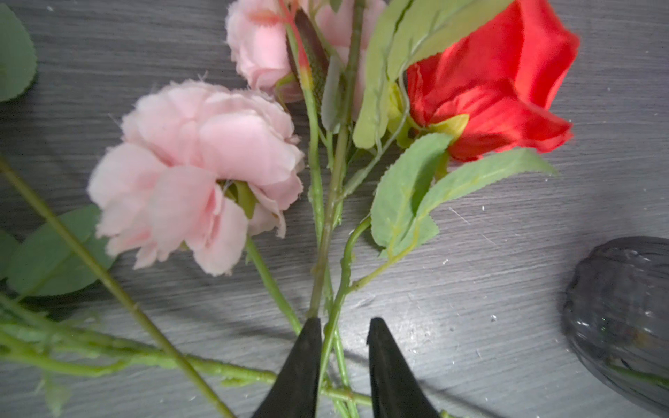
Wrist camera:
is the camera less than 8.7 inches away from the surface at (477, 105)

yes

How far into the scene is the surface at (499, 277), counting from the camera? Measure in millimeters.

162 millimeters from the camera.

